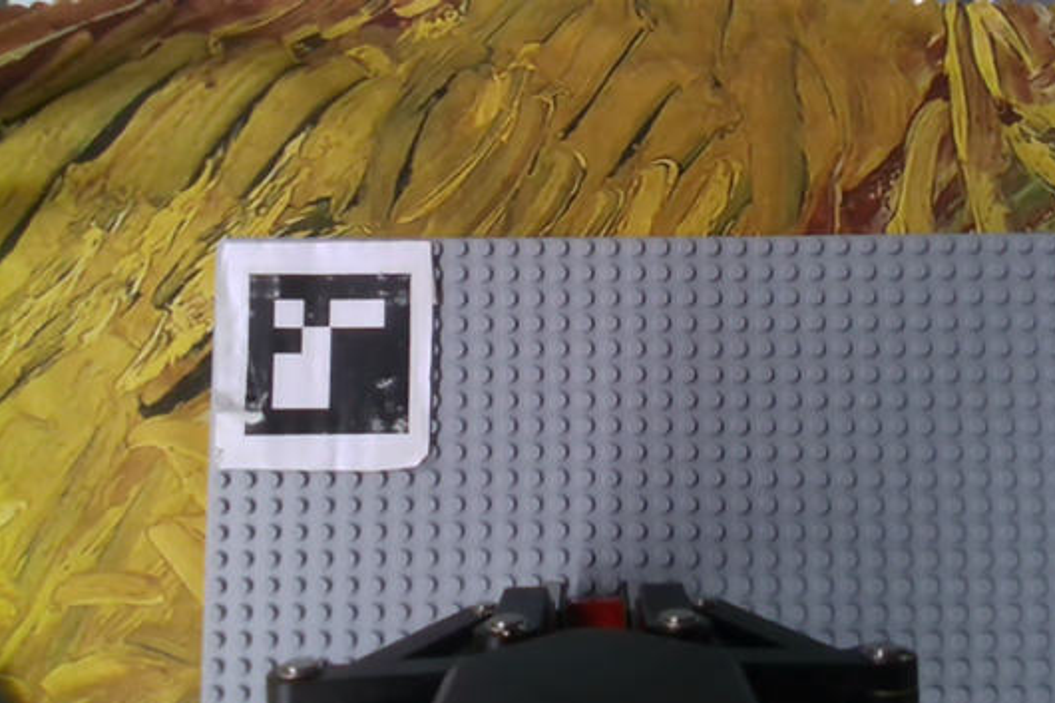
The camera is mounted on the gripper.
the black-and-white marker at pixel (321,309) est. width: 7 cm
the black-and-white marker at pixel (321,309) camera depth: 28 cm
